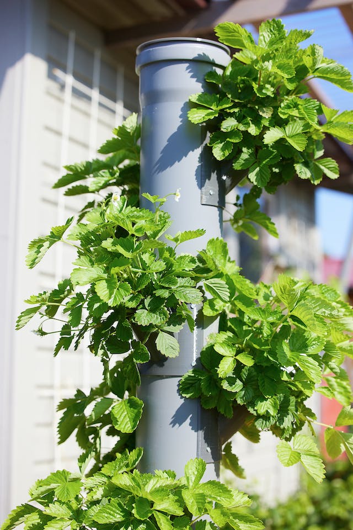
lens-to-pipe rim distance	1.2 m.
larger by longest dimension, the pipe rim vs the green leaf at (45, 244)	The pipe rim.
